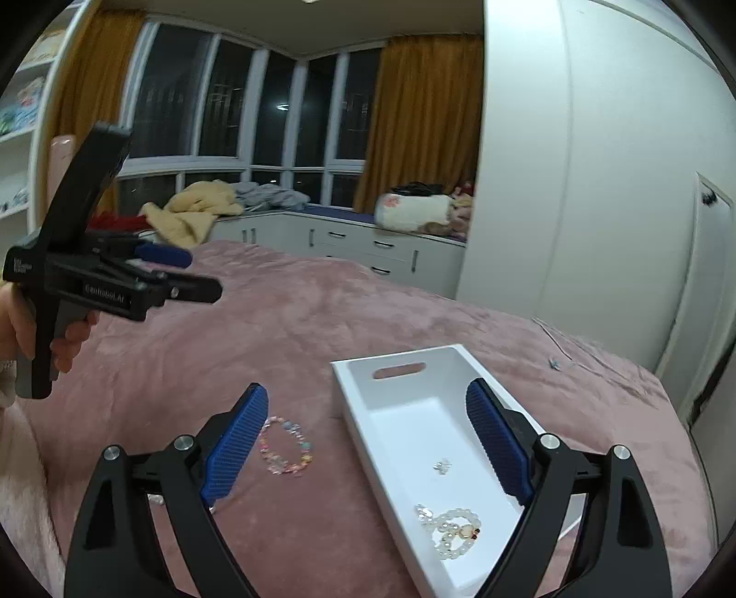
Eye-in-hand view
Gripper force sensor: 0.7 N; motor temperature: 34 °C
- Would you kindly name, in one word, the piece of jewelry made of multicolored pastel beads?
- Bracelet
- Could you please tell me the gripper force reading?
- It is 0.7 N.
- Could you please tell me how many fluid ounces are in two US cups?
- There are 16 US fluid ounces in two US cups.
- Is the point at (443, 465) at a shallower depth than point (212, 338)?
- Yep
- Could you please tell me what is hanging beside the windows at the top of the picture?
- Orange-brown curtains are hanging beside the windows.
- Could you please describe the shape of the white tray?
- The white tray is rectangular.
